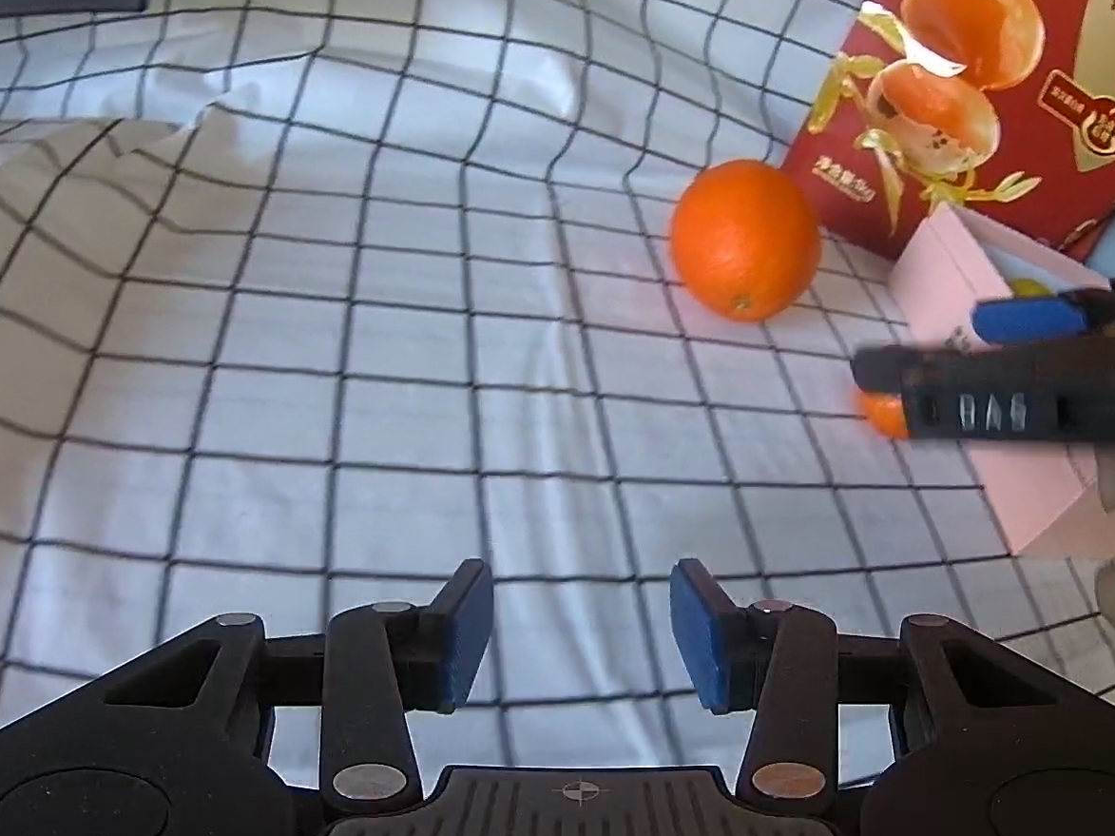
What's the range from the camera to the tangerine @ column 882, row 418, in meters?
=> 0.300 m
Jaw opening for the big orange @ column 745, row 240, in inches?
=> 2.7 in
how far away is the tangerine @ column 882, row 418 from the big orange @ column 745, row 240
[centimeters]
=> 10.1 cm
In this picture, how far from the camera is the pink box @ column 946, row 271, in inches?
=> 13.9 in
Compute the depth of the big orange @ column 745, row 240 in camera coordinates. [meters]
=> 0.285 m
